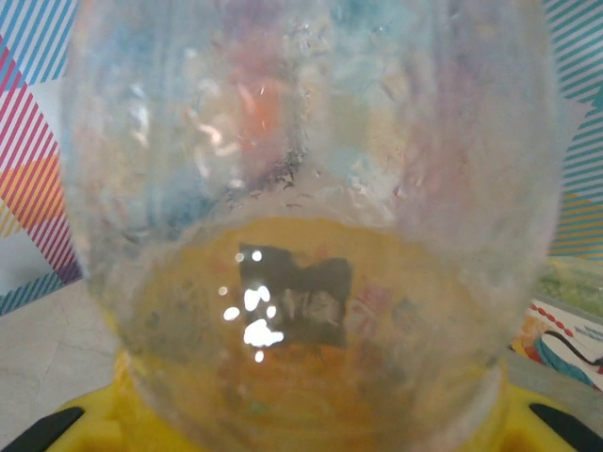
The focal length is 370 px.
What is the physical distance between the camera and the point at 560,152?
0.375m

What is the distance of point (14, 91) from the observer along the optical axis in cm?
41.6

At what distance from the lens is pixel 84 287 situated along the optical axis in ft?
1.711

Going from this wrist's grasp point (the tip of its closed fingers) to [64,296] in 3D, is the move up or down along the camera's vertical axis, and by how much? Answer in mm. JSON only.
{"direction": "down", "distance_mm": 61}

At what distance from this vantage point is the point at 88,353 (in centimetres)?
44.7

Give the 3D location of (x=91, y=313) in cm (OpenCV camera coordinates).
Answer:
(-27.4, 11.5, 49.0)

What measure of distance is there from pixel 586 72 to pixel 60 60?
1.799 ft

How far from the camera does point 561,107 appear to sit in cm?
35.7

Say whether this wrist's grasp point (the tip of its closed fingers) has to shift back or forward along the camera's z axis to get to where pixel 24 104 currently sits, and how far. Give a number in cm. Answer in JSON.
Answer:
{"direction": "forward", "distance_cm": 33.6}

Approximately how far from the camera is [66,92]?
447 mm

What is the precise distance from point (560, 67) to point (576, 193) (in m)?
0.129

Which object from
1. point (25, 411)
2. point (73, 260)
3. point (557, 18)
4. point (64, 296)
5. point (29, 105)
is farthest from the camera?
point (73, 260)

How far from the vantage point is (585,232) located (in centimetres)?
39.0

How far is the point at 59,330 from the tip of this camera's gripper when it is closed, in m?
0.498

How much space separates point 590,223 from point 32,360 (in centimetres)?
65.0

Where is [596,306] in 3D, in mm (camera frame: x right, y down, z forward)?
(129, 34, 158)

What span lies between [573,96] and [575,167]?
7.1cm

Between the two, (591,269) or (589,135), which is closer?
(591,269)

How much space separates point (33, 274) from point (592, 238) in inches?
28.56

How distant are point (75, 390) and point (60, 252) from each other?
0.231 meters

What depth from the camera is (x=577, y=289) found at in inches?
6.25

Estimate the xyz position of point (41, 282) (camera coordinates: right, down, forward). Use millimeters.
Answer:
(-392, 86, 563)

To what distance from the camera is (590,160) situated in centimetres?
35.8

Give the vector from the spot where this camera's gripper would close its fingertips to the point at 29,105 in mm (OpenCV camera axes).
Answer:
(-316, -178, 339)

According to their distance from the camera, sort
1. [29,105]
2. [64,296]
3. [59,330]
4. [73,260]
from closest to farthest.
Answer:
[29,105] → [59,330] → [64,296] → [73,260]

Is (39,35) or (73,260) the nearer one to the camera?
(39,35)
